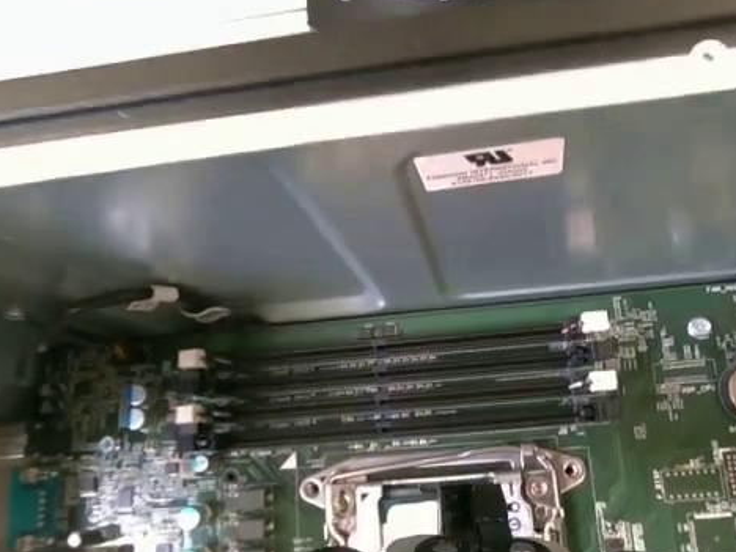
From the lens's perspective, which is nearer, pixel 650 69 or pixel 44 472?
pixel 650 69

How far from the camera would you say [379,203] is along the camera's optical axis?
0.144 meters

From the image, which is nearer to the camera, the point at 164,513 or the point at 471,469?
the point at 471,469

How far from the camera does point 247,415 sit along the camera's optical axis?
0.237 metres

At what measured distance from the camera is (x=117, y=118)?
10.3 centimetres

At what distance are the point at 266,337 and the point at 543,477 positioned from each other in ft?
0.383

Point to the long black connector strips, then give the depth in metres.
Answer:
[389, 378], 0.228 metres

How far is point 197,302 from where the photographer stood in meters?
0.226

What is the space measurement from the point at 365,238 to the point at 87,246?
0.240 feet

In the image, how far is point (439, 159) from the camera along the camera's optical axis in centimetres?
12.5

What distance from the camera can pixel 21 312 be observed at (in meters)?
0.211

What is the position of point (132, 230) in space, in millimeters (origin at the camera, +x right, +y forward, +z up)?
(-59, 162, 11)

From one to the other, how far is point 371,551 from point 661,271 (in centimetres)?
13.9

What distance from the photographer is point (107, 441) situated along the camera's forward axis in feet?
0.812

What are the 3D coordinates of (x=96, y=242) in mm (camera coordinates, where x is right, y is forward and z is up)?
(-70, 168, 8)

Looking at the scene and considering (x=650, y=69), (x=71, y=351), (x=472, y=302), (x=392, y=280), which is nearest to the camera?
(x=650, y=69)

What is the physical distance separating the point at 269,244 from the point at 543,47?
100 millimetres

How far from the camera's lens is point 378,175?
13.0 centimetres
